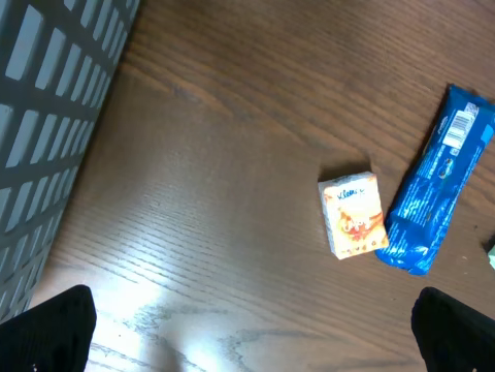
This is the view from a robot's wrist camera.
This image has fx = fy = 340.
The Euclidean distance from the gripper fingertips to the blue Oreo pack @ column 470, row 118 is 12.7 inches.
